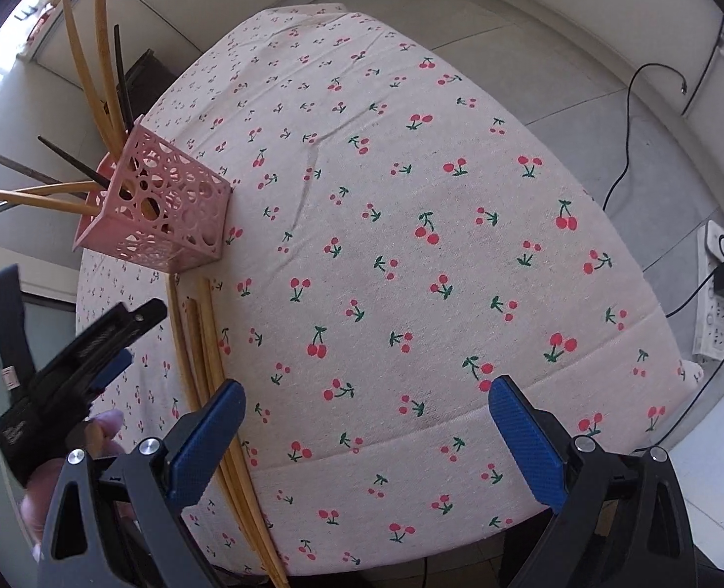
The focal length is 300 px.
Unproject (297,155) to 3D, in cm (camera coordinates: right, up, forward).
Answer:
(-4.7, 10.0, 20.0)

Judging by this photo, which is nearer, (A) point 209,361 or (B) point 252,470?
(B) point 252,470

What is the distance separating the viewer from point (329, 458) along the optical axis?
152mm

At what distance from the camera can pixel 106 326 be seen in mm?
130

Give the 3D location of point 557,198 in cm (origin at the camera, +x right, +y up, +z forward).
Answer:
(10.3, 5.1, 13.1)

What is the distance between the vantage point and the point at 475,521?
0.117 metres

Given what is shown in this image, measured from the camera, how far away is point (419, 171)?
16.4cm

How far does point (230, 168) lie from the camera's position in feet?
0.750

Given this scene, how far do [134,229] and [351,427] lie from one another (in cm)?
17.0

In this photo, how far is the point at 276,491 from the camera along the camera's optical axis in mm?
160

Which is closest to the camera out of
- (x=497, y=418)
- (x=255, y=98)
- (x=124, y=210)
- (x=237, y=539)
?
(x=497, y=418)

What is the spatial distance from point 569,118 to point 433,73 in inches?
15.26

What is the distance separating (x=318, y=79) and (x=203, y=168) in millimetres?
123

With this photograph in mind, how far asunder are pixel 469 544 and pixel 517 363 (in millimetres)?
111

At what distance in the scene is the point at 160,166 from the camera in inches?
6.03

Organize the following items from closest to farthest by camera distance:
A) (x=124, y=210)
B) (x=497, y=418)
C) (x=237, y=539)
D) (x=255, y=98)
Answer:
(x=497, y=418) → (x=124, y=210) → (x=237, y=539) → (x=255, y=98)

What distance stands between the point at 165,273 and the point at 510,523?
310 millimetres

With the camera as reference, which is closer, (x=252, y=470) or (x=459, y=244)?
(x=459, y=244)

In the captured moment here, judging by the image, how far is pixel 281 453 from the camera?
163 mm

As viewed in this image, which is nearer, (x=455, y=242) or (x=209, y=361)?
(x=455, y=242)

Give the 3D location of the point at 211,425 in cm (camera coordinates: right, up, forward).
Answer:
(-4.8, -4.2, 8.2)

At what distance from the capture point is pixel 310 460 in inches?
6.12

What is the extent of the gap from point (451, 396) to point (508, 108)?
0.508 metres
